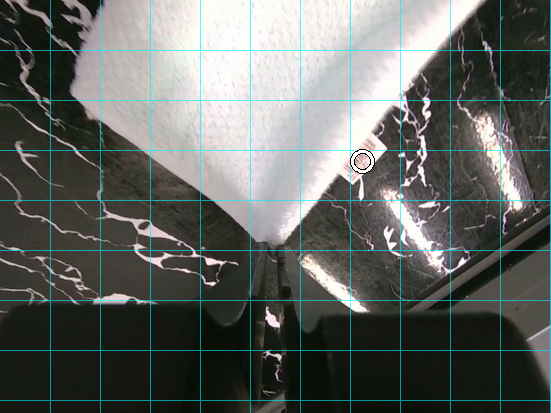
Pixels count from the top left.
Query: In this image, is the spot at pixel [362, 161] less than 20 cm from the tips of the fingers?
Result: yes
